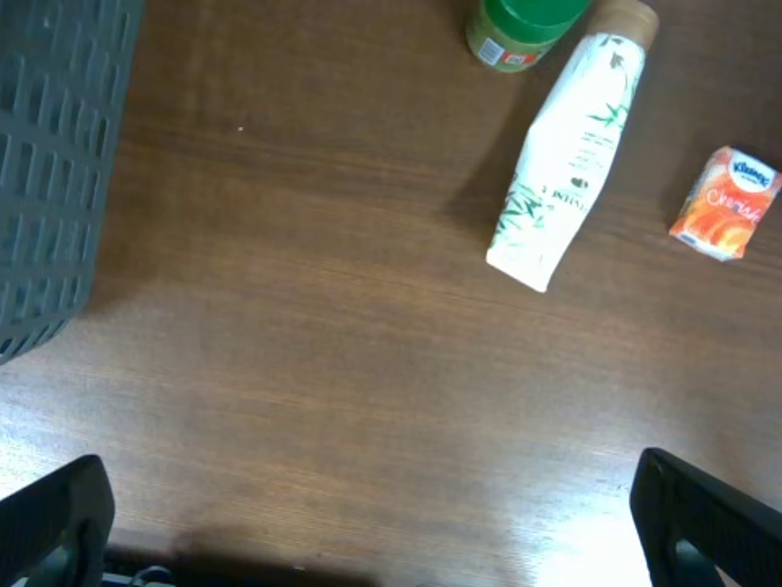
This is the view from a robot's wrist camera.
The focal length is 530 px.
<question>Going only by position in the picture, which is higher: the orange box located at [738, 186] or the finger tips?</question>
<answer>The orange box located at [738, 186]</answer>
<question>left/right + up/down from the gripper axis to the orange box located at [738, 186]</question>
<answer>Right: 27.4 cm, down: 2.9 cm</answer>
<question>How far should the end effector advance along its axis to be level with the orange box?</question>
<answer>Approx. 32.4 cm</answer>
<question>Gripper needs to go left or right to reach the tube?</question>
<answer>Right</answer>
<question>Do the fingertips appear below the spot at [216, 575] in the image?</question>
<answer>No</answer>
